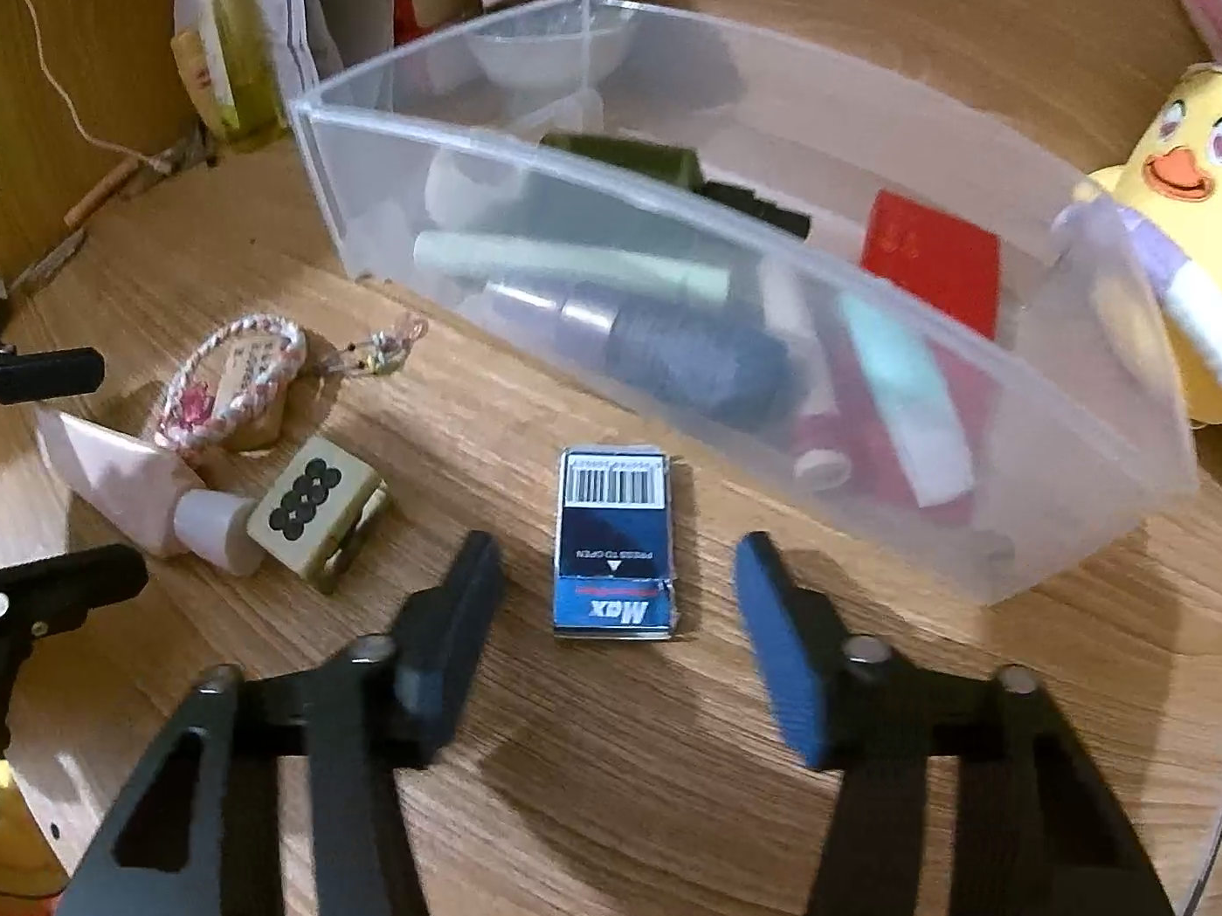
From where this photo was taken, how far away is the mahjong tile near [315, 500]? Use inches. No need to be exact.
5 in
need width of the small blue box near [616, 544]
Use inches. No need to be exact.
1 in
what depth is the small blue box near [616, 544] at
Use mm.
125 mm
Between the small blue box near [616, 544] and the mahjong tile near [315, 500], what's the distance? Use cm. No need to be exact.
8 cm
